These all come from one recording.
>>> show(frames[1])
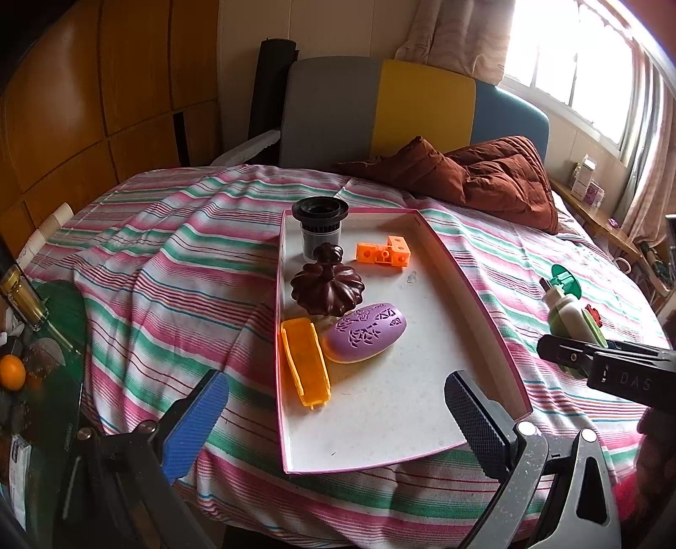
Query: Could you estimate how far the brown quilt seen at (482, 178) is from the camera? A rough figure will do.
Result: 43 centimetres
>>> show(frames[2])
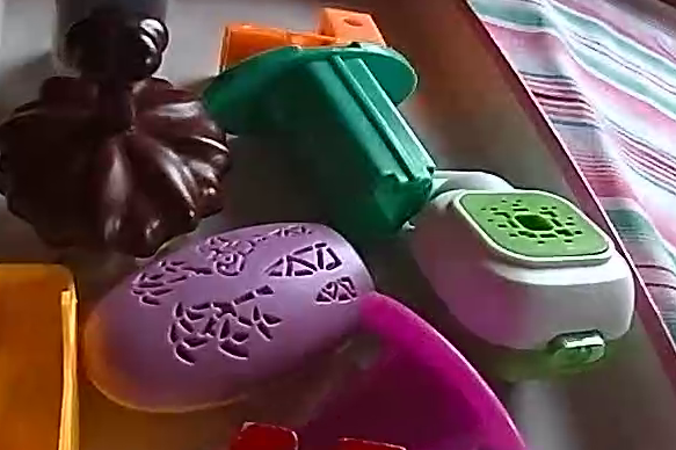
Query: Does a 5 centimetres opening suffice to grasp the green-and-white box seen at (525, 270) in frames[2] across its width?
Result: Nope
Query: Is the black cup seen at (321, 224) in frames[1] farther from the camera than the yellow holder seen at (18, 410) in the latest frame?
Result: Yep
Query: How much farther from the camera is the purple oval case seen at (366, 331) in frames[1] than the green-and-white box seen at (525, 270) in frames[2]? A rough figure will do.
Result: 3 centimetres
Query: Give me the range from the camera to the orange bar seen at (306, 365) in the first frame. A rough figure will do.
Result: 18 centimetres
